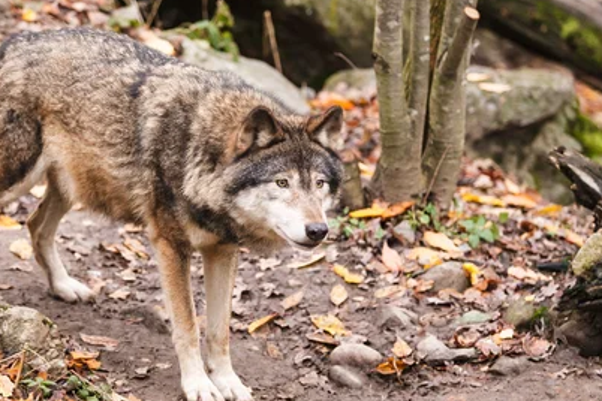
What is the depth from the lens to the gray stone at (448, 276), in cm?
702.7
